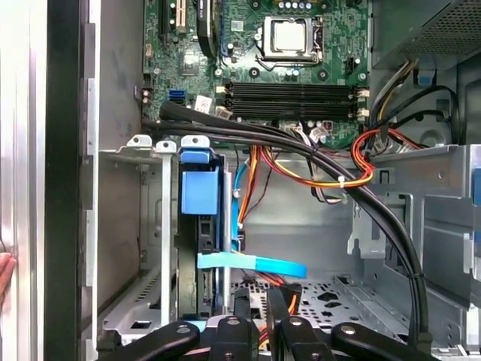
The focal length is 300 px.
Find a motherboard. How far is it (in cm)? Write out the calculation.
Pixel: (282, 64)
Edge pixels: (143, 74), (367, 74)
Apparent size = 367 − 143 = 224 px
Physical size ≈ 24.1 cm
Depth = focal length × physical size / apparent size = 300 × 24.1 / 224 = 32.3 cm
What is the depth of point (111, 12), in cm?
23.8
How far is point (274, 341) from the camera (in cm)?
11.4
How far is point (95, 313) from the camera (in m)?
0.17
